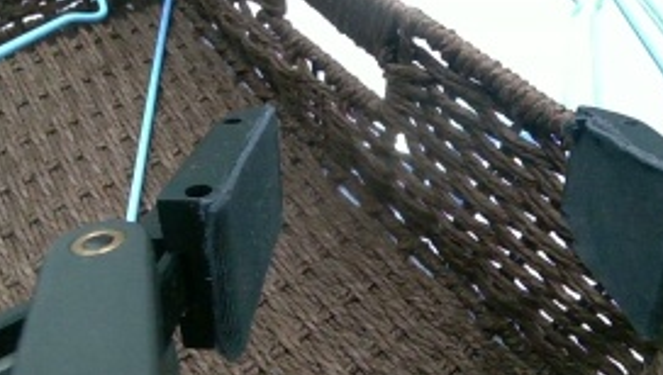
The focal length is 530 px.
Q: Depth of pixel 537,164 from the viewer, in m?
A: Pixel 537,164 sits about 0.17 meters away.
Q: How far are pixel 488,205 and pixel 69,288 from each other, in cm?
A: Best guess: 16 centimeters.
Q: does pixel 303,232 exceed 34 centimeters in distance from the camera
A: Nope.
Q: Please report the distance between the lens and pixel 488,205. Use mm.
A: 196 millimeters, roughly.
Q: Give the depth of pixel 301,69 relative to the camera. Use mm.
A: 263 millimeters, roughly.
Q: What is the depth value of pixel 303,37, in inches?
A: 10 inches, roughly.
